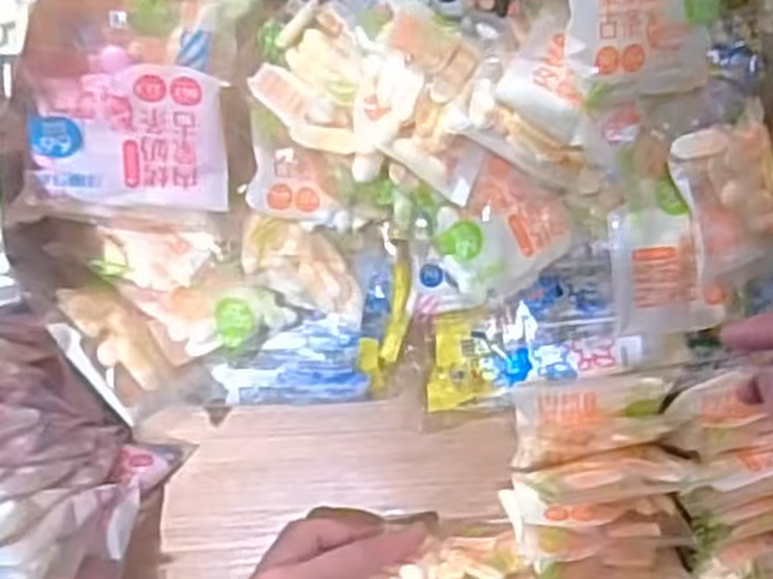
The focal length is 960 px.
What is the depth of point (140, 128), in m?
0.419
